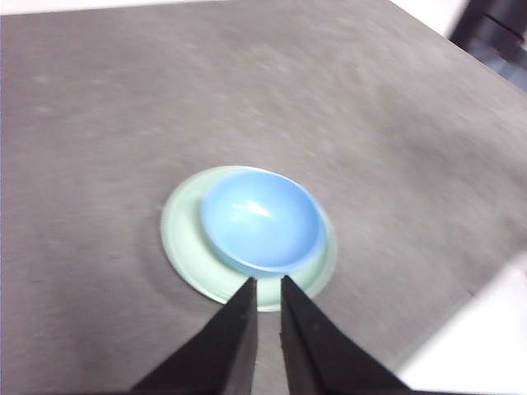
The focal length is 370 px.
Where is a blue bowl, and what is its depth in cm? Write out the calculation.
Position in the image: (262, 222)
Opposite edges: (208, 239), (316, 203)
Span in pixels = √((316 − 208)² + (239 − 203)²) = 114 px
True span ≈ 13.6 cm
Distance from the camera = focal length × true span ÷ span in pixels = 370 × 13.6 ÷ 114 = 44.1 cm
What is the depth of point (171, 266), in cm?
41.6
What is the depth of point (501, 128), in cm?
76.3
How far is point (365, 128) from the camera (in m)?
0.662
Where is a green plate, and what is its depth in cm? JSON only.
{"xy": [191, 257], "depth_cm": 41.3}
